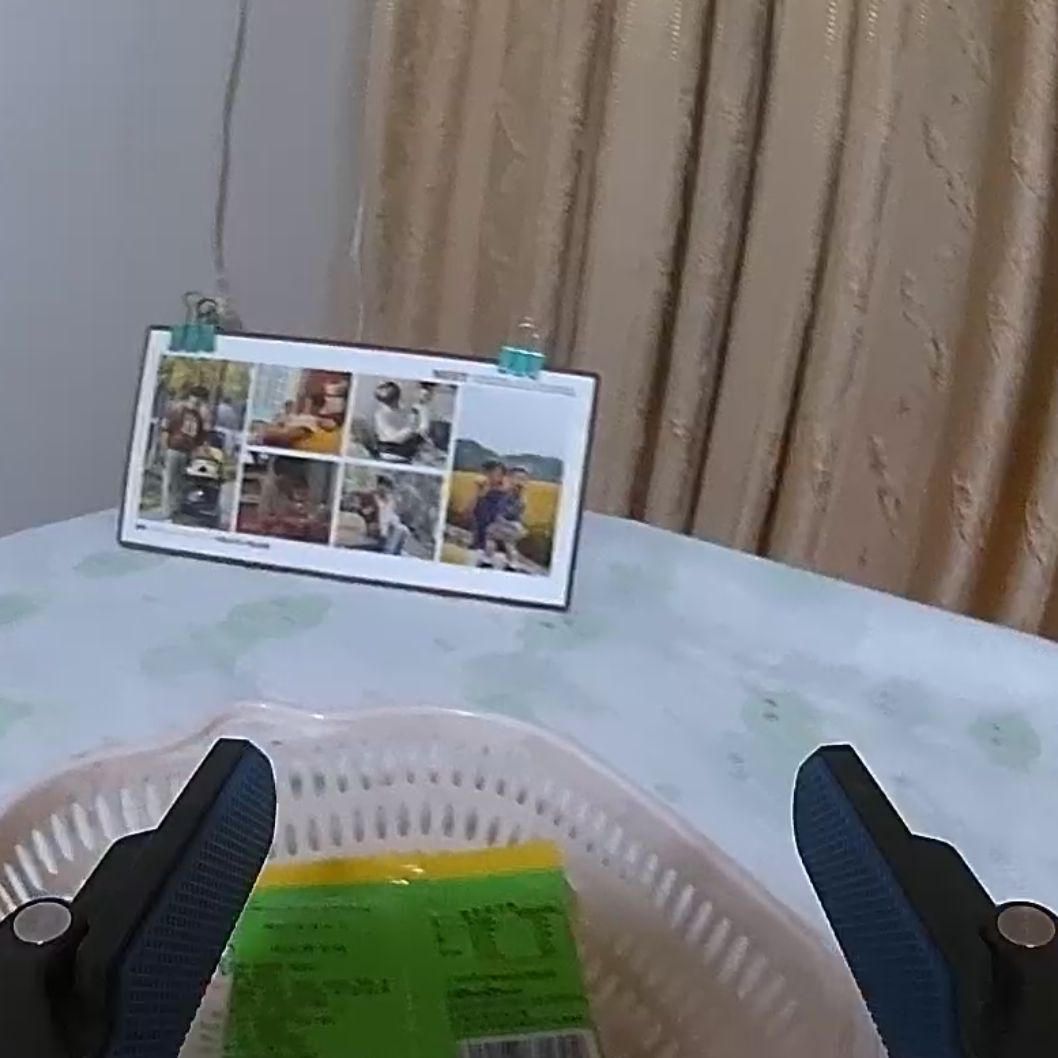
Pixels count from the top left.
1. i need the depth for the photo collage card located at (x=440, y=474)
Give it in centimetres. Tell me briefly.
It's 50.2 cm away.
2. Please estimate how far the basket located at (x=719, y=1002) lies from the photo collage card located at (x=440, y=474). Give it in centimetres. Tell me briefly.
My estimate is 37.5 cm.
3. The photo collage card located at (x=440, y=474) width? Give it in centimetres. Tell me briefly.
14.0 cm, roughly.
